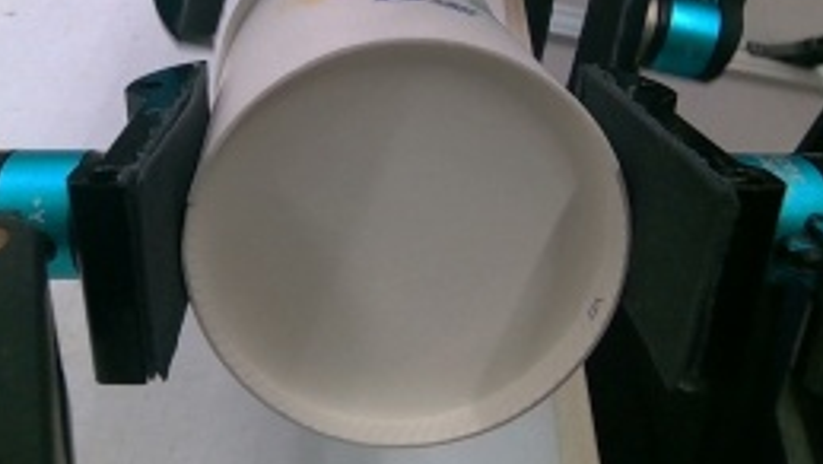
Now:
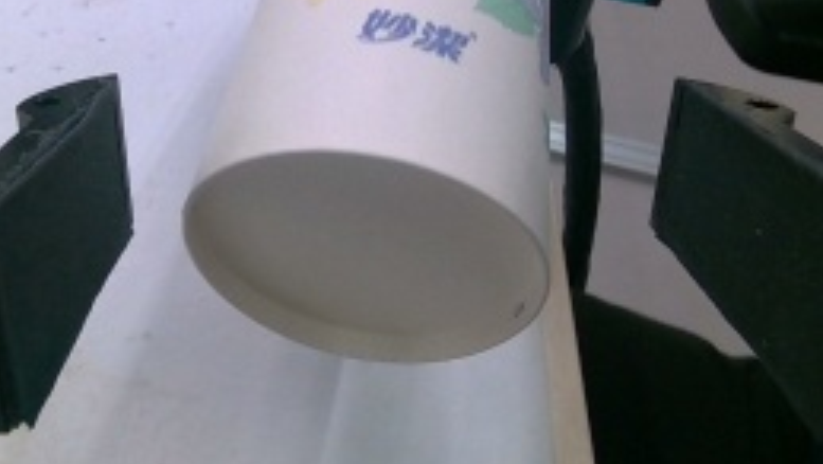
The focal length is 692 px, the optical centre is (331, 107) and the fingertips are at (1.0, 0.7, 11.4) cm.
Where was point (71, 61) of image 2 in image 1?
[26, 5]
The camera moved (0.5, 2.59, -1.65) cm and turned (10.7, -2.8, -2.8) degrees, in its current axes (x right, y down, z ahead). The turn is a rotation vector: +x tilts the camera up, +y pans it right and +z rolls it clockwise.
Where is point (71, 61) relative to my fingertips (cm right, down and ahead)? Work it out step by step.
Same point in image 1: (26, 5)
Lens distortion: small
With the camera's turn undone = (26, 5) rotated by (-10.7, 2.8, 2.8) degrees = (71, 122)
Shift in y = 122 - 61 = 61 px
Pixels from centre = 122 - 107 = 15 px
Depth = (focal length * move down - pixels from centre * move ahead) / shift = (692 * 2.59 - 15 * (-1.65)) / 61 = (1792.28 - (-24.75)) / 61 = 1817.03 / 61 = 29.8 cm
Right of the camera = (x - centre x) * depth / focal length = (71 - 331) * 29.8 / 692 = -11.2 cm
Down from the camera = (y - centre y) * depth / focal length = (61 - 107) * 29.8 / 692 = -2.0 cm
Offset = (right, down, depth) - fingertips = (-11.2, -2.0, 29.8) - (1.0, 0.7, 11.4) = (-12.2, -2.7, 18.4) cm
Between the fingers? no
